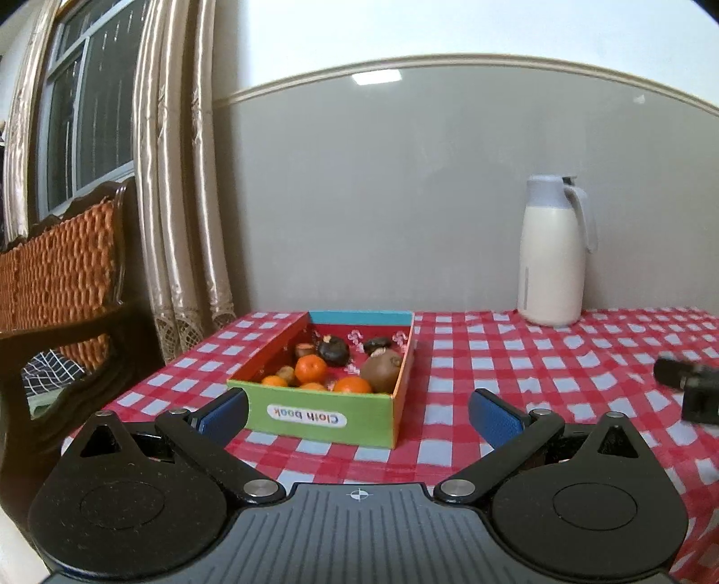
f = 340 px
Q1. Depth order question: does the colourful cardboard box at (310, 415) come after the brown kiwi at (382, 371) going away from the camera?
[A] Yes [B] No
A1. B

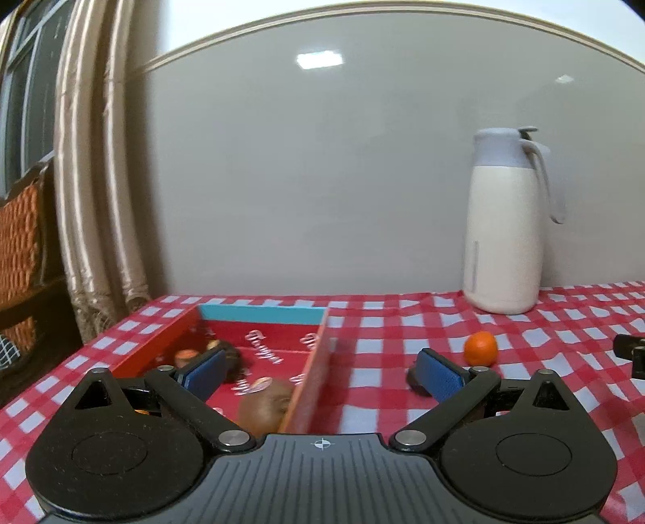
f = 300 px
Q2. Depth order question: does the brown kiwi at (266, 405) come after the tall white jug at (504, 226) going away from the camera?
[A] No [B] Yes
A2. A

